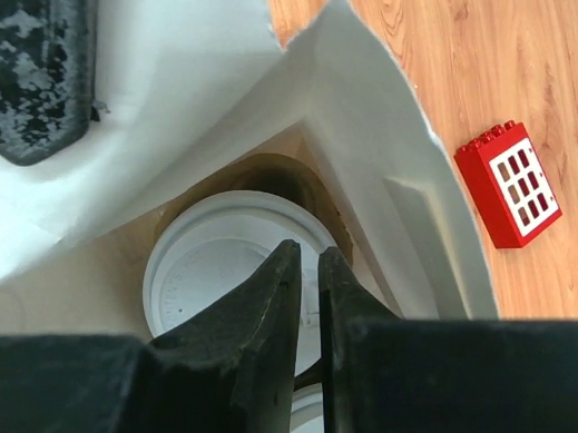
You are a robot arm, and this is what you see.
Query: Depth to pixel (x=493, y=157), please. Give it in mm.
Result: approximately 396mm
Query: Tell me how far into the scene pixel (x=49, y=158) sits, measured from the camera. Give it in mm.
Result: approximately 76mm
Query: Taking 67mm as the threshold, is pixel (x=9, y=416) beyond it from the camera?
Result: nope
